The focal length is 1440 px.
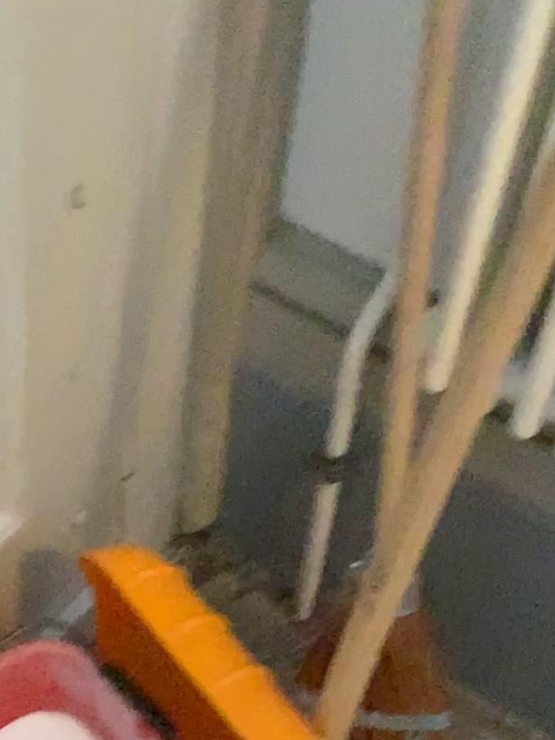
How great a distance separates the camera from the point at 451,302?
1116 millimetres

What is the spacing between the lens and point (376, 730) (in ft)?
4.39

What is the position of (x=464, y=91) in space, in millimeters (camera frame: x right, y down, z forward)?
(147, -216, 1161)

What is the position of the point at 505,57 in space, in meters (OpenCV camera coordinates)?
(0.17, -0.23, 1.12)

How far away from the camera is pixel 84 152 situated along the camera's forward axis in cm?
117

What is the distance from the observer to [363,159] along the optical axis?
4.55 feet

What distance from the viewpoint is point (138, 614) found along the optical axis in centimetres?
128

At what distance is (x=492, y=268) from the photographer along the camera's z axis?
3.61 feet

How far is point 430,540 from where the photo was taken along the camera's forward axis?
1.51 metres

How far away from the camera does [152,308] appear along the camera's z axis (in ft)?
4.62

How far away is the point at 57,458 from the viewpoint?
1343mm
